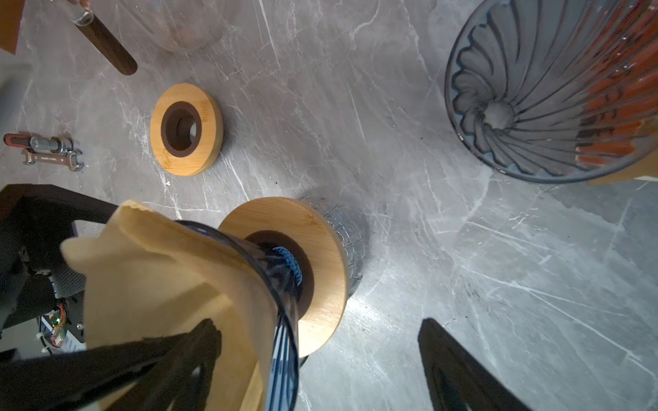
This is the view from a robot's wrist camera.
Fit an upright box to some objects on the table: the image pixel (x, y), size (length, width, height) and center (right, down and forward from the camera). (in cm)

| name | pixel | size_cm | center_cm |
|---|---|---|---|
| wooden ring | [186, 132] | [9.7, 9.5, 2.8] | [-16.3, -8.3, 27.2] |

